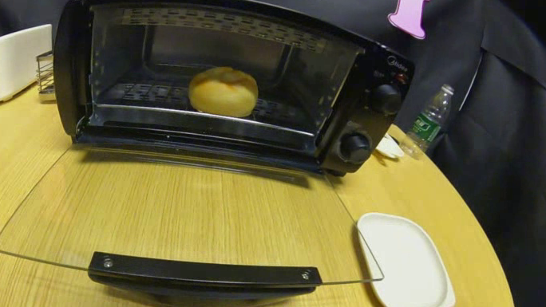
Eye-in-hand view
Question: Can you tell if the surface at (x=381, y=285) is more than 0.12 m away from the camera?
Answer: yes

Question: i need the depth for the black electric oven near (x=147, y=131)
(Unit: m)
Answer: 0.240 m

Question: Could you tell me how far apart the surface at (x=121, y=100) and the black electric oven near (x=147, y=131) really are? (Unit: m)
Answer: 0.062 m

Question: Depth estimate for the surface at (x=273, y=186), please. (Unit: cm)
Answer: 27.5 cm

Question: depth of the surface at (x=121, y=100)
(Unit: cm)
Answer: 25.0 cm

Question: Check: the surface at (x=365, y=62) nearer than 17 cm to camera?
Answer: no

